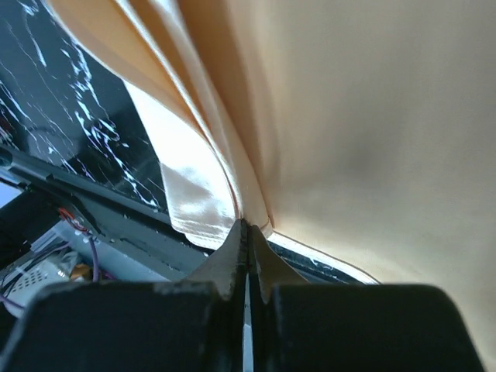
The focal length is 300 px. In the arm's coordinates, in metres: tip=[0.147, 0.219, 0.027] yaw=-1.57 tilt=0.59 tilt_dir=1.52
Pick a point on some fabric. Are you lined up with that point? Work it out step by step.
Fabric: pixel (339, 116)
Where the gripper would land: (262, 210)
Offset right in the image ≈ 0.027 m
Offset up in the image ≈ 0.064 m
Image right, in the arm's axes = (cos(yaw), sin(yaw)) = (cos(-1.57), sin(-1.57)) = (0.001, -1.000)
Image up, in the arm's axes = (-sin(yaw), cos(yaw)) = (1.000, 0.001)
Move = offset right · image right + offset up · image up = 0.027 · (0.001, -1.000) + 0.064 · (1.000, 0.001) = (0.064, -0.027) m
Goal = tip + move = (0.147, 0.219) + (0.064, -0.027) = (0.211, 0.192) m
Distance to move = √(0.064² + (-0.027)²) = 0.069 m
Lined up (within 0.02 m)? 0.069 ≥ 0.02, so no
